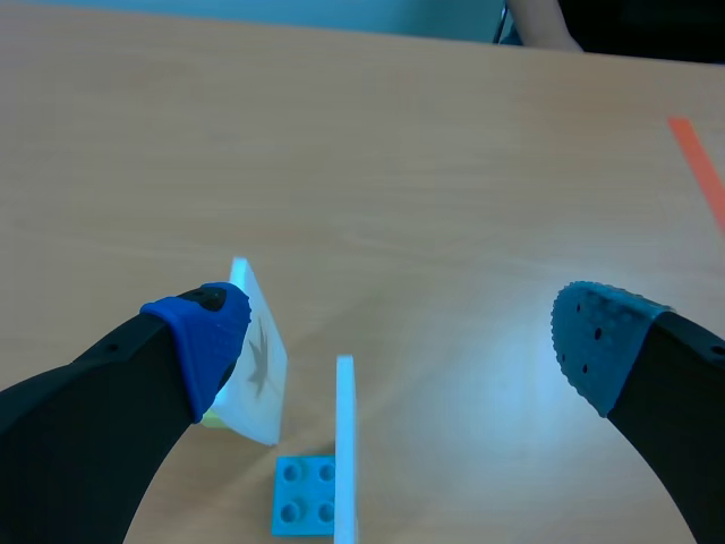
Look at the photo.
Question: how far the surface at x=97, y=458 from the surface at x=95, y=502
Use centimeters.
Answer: 0.7 centimeters.

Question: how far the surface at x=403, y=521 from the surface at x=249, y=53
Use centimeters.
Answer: 39.7 centimeters.

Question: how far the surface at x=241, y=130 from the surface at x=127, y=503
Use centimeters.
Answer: 31.9 centimeters.

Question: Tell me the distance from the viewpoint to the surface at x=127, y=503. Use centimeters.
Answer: 8.0 centimeters.

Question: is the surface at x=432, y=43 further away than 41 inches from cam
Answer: No.

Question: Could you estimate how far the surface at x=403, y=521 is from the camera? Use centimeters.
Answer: 21.2 centimeters.

